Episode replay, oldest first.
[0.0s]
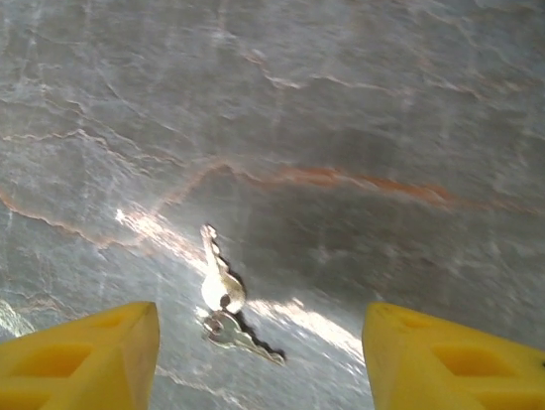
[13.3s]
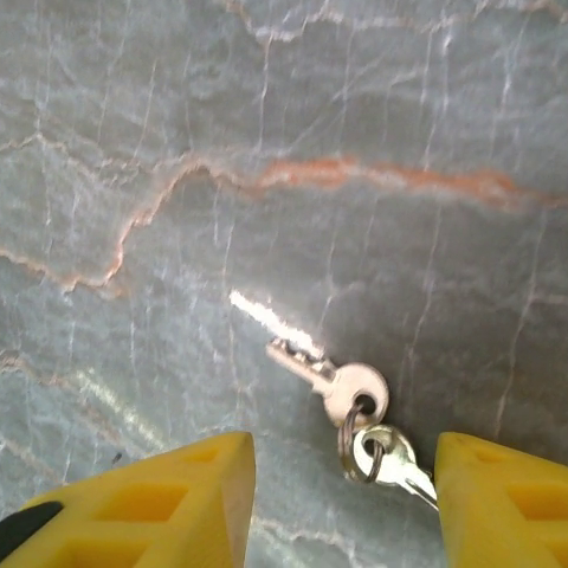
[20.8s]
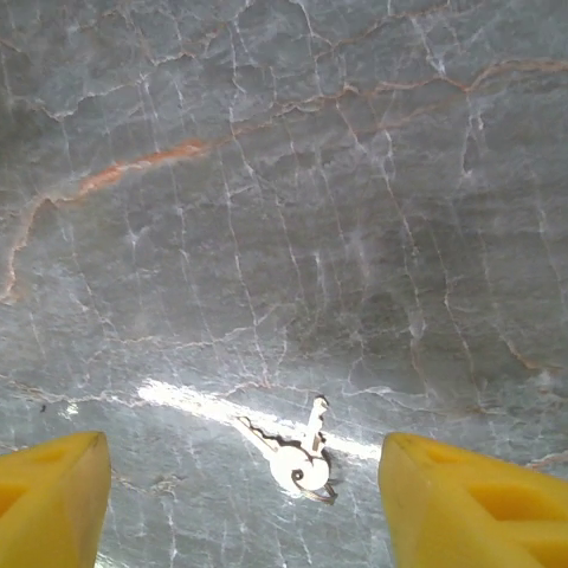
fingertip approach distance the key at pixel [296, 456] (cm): 4
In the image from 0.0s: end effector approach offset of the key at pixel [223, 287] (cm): 3
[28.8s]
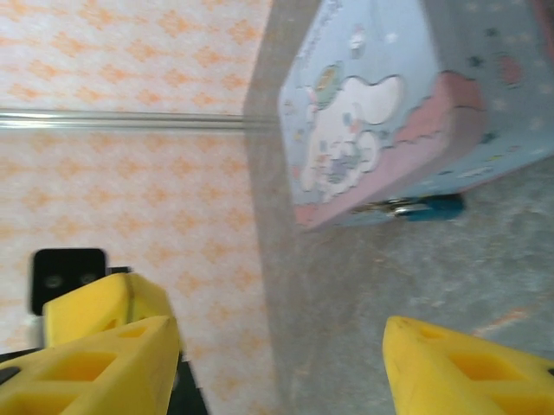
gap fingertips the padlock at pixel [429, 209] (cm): 14
